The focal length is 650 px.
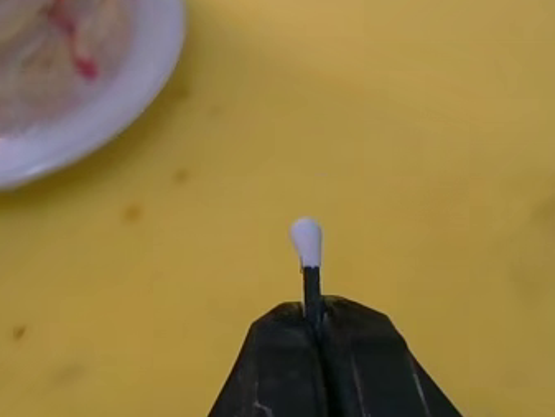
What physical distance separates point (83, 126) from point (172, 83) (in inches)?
1.49

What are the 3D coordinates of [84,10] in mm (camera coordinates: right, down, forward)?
(-52, -53, 174)

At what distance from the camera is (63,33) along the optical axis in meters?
0.172

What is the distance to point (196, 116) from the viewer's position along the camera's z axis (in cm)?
20.1

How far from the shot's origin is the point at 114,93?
0.187 m

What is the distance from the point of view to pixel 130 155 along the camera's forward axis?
0.636 ft

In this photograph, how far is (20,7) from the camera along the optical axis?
0.160 metres

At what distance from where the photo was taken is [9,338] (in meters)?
0.161

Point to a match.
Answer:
(308, 259)

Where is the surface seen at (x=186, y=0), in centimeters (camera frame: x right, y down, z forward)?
(-3.2, -7.3, 22.9)

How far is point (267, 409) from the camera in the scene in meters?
0.067

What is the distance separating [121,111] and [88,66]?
0.015 meters

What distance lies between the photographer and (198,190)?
0.608 feet
